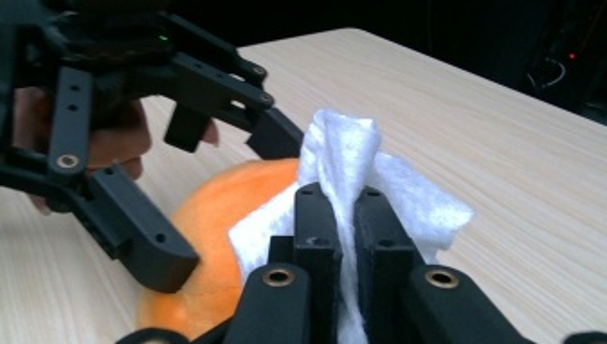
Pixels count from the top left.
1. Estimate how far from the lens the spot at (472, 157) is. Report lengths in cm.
The spot at (472, 157) appears at a camera distance of 38.2 cm.
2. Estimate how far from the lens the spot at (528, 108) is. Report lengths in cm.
The spot at (528, 108) appears at a camera distance of 47.9 cm.
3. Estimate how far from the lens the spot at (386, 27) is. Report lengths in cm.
The spot at (386, 27) appears at a camera distance of 138.4 cm.
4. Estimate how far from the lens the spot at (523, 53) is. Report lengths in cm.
The spot at (523, 53) appears at a camera distance of 150.0 cm.
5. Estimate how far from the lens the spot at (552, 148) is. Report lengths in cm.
The spot at (552, 148) appears at a camera distance of 40.3 cm.
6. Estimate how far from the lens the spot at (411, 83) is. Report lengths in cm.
The spot at (411, 83) appears at a camera distance of 52.2 cm.
